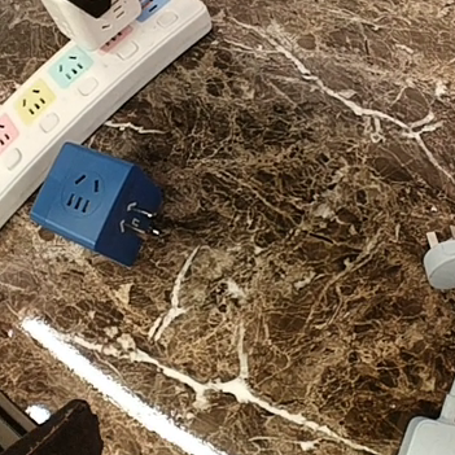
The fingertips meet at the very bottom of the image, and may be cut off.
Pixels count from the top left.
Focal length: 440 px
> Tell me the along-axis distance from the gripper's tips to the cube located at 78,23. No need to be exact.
24 cm.
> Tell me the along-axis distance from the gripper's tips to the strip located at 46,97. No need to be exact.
26 cm.
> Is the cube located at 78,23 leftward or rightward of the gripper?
Pretty sure it's left.
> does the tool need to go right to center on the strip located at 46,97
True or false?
False.
